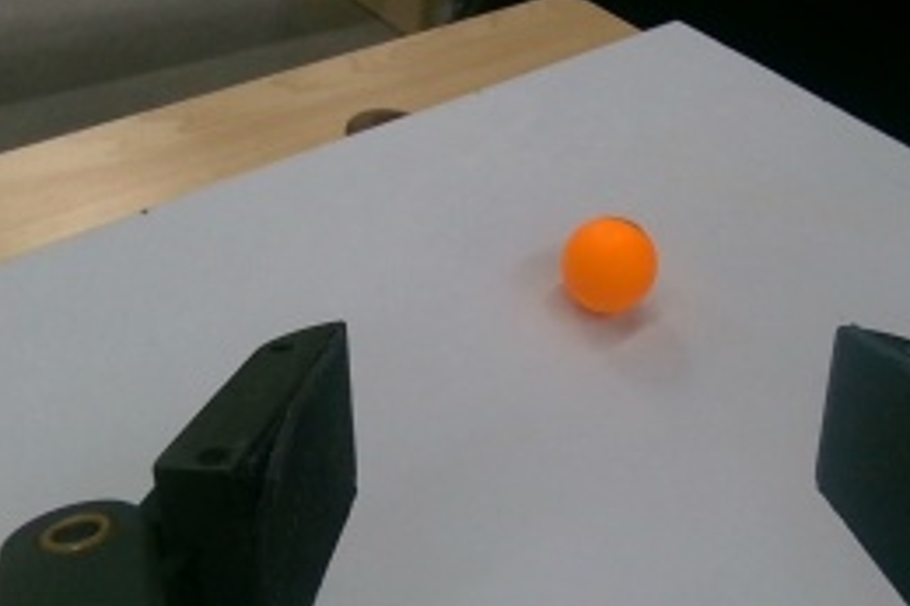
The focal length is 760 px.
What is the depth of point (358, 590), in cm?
23.5
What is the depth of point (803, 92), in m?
0.496
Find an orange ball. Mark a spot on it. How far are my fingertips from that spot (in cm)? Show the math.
Where the fingertips would meet: pixel (578, 381), depth: about 11.2 cm
Orange ball: pixel (610, 260), depth: about 30.9 cm
Ahead = object depth - fingertip depth = 30.9 - 11.2 = 19.7 cm
Right of the fingertips: about 3.0 cm
Down from the fingertips: about -4.5 cm
Straight-line distance = sqrt(ahead^2 + right^2 + down^2) = sqrt(19.7^2 + 3.0^2 + (-4.5)^2) = 20.4 cm
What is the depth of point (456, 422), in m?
0.282
